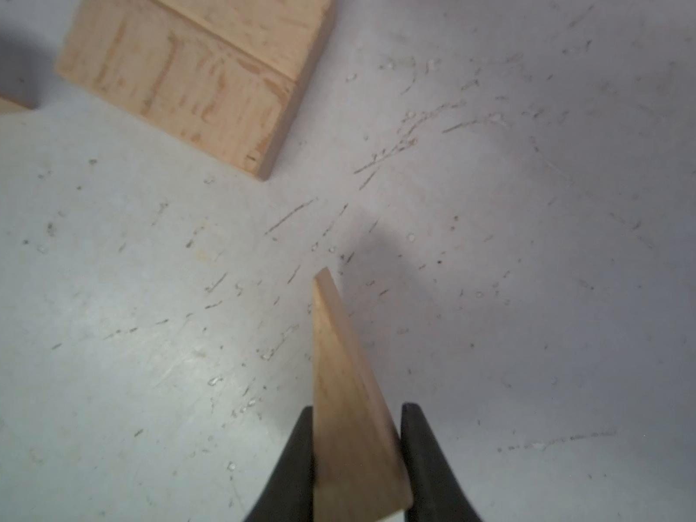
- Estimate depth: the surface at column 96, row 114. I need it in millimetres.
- It's about 96 mm away.
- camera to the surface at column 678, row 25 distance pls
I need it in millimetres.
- Around 111 mm.
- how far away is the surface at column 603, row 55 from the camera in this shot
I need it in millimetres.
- It's roughly 109 mm from the lens.
